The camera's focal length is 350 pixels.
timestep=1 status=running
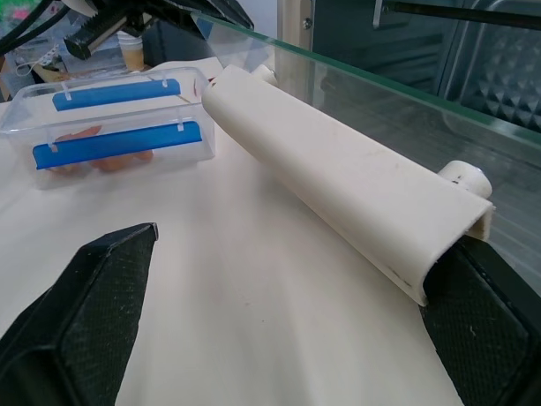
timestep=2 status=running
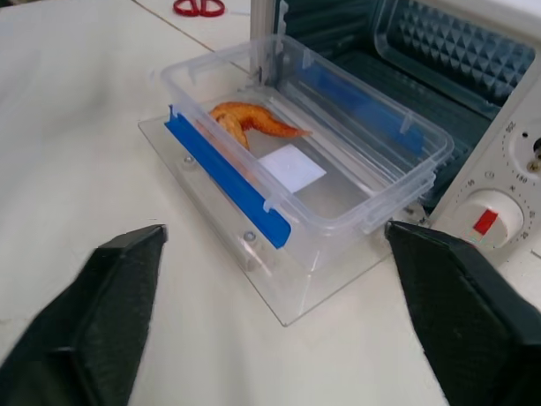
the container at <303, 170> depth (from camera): 34.5 cm
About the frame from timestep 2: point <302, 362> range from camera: 23.2 cm
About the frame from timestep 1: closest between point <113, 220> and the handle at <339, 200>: the handle at <339, 200>
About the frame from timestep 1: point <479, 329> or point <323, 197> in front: point <479, 329>
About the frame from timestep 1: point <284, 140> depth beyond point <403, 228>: 3.6 cm
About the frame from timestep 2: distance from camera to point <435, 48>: 41.5 cm
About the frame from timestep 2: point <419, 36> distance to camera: 42.1 cm
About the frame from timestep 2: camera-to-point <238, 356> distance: 23.4 cm
